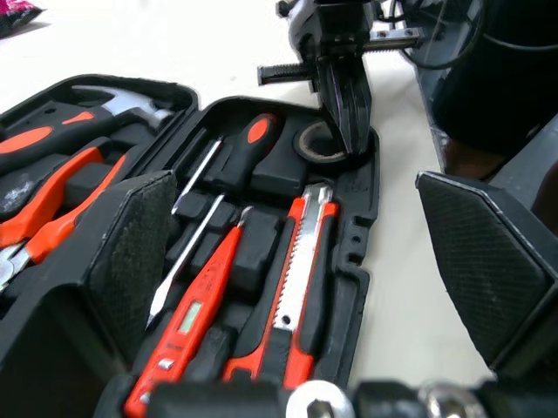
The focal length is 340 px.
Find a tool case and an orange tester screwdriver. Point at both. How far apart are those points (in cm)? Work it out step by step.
Tool case: at (78, 346), depth ~ 5.8 cm
Orange tester screwdriver: at (177, 347), depth ~ 15.4 cm
Gap in the image plane ~ 4.2 cm
Depth gap = 15.4 - 5.8 = 9.6 cm
Distance = sqrt(gap in the image plane**2 + depth gap**2) = sqrt(4.2**2 + 9.6**2) = 10.5 cm
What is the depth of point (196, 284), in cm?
17.7
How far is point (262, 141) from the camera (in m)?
0.248
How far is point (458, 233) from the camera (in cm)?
7.9
